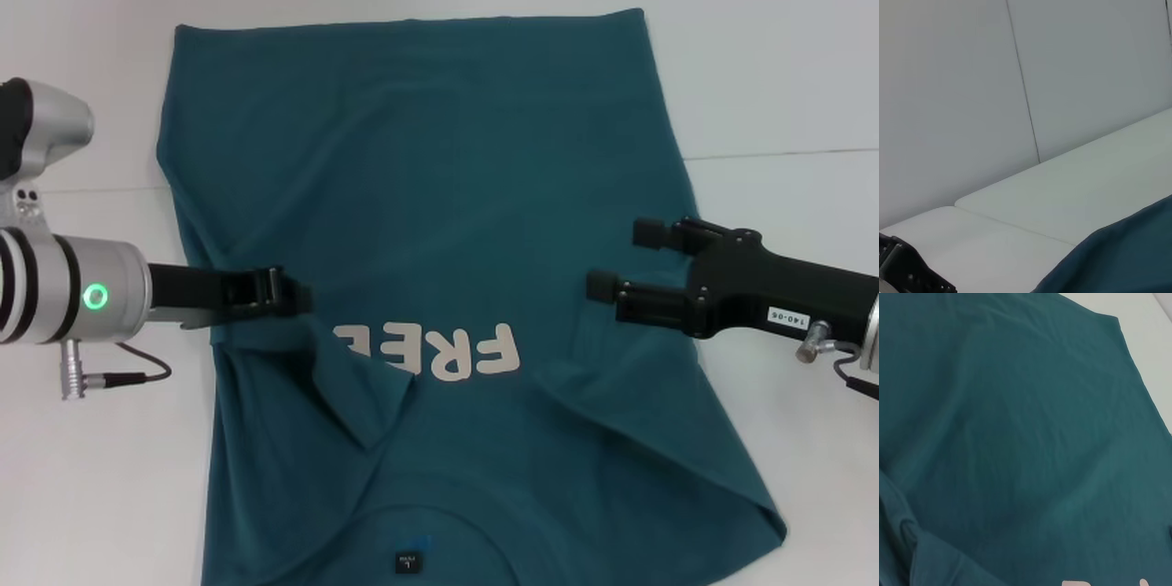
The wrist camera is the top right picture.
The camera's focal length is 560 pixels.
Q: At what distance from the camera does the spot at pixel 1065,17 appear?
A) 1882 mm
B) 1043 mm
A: B
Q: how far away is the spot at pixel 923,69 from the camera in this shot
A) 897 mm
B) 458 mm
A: A
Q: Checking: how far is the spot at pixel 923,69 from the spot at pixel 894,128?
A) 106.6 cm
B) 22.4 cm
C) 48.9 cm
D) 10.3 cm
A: D
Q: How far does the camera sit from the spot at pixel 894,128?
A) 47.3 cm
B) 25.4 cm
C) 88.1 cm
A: C
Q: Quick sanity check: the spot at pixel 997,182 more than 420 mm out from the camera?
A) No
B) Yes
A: B
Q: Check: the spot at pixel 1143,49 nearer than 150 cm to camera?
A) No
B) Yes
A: B
